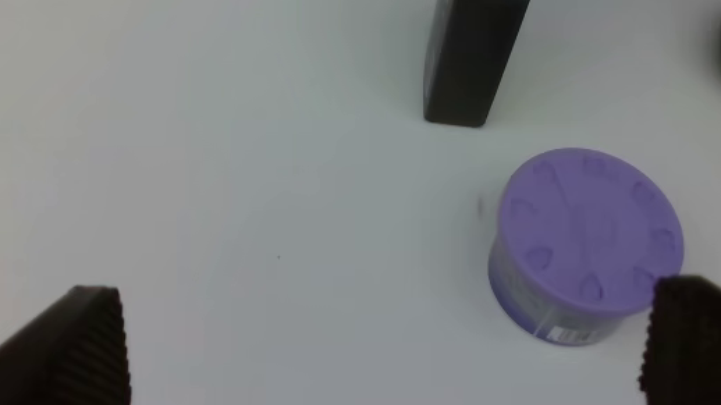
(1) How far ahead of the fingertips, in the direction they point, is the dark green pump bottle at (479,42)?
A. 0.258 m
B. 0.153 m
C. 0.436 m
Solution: A.
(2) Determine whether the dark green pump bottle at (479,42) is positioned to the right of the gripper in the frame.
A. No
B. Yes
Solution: B.
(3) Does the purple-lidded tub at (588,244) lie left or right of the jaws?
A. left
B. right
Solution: B.
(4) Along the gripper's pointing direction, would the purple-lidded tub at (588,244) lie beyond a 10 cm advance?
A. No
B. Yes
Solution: B.
